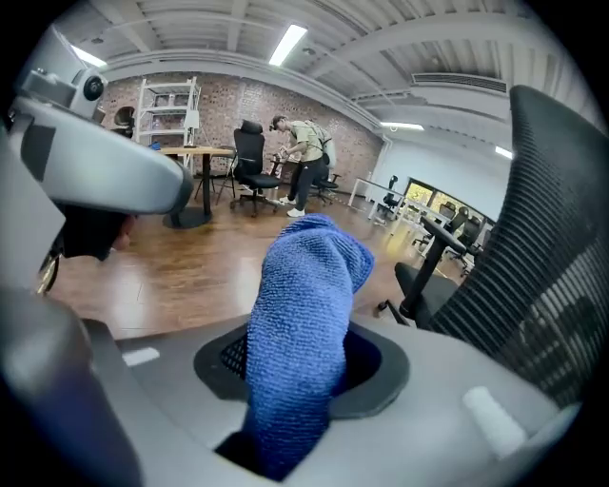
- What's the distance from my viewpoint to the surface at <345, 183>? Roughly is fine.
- 461 cm.
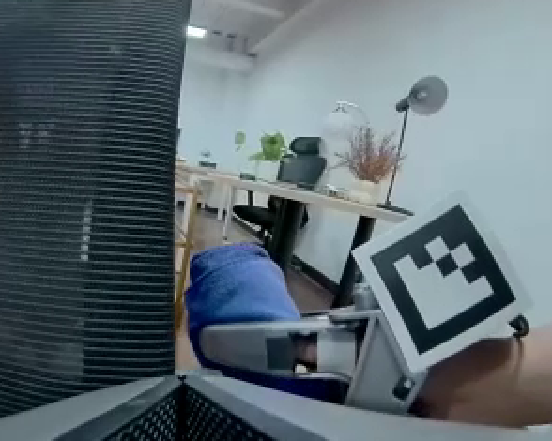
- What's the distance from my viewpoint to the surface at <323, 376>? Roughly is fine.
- 15 cm.
